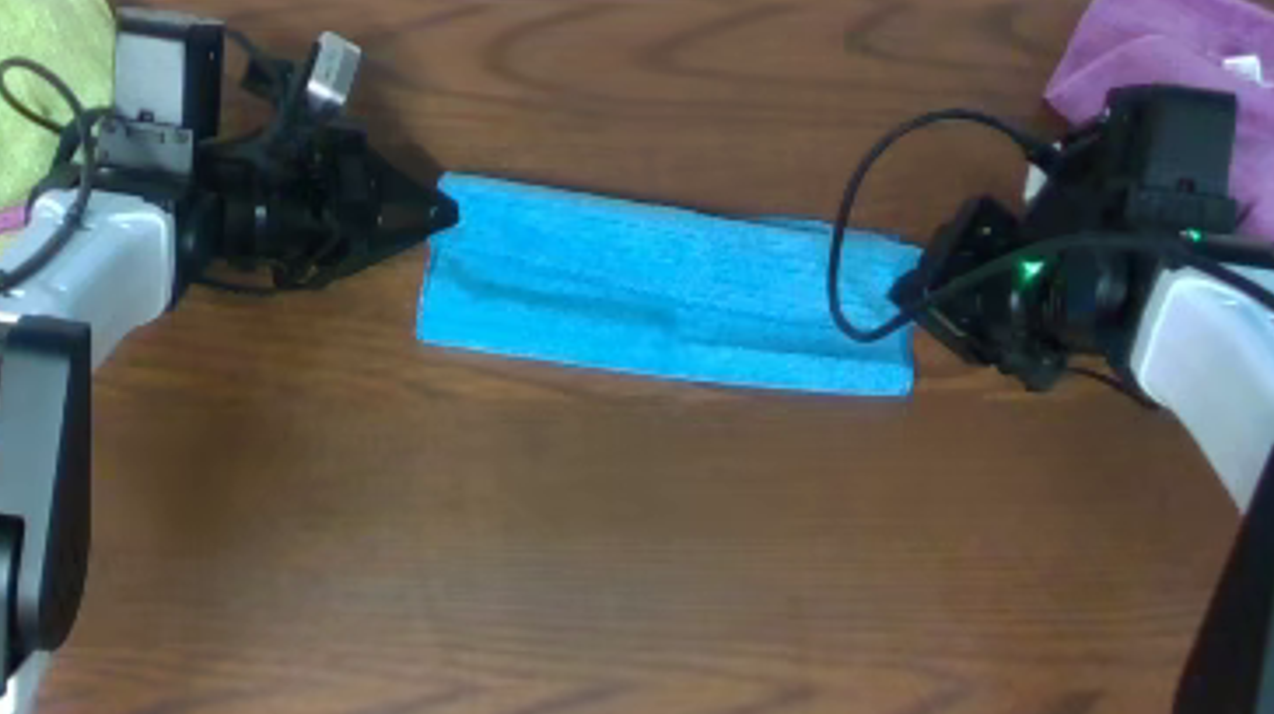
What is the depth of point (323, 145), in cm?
87.5
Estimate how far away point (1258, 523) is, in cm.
51.3
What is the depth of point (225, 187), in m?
0.861
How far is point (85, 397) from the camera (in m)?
0.605
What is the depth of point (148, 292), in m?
0.751
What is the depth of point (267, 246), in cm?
88.6
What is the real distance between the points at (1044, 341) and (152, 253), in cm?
44.7
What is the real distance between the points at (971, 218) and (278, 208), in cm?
37.0
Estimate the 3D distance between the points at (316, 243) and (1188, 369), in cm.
45.6
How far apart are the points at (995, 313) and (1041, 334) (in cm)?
3.0
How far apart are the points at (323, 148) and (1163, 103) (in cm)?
42.1
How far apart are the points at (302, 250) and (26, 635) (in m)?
0.371
